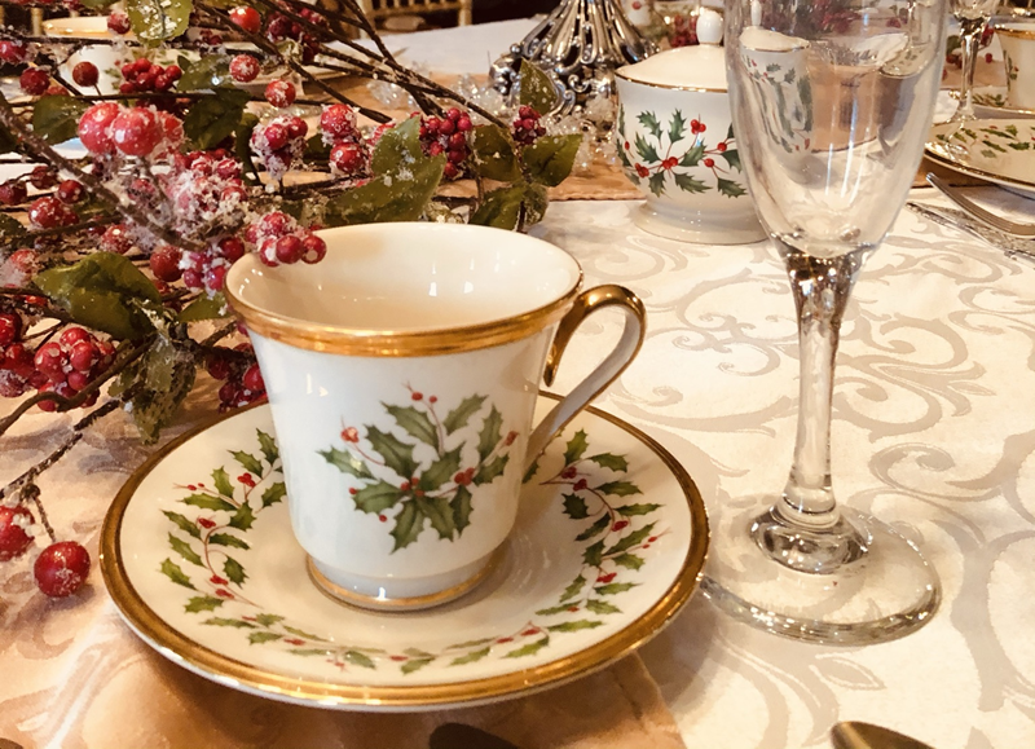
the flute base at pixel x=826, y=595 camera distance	344 mm.
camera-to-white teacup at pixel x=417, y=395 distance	313 mm.
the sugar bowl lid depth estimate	579 mm.
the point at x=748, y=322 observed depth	515 mm.
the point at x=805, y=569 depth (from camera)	355 mm.
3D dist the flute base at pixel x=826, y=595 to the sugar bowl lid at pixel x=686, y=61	303 mm.
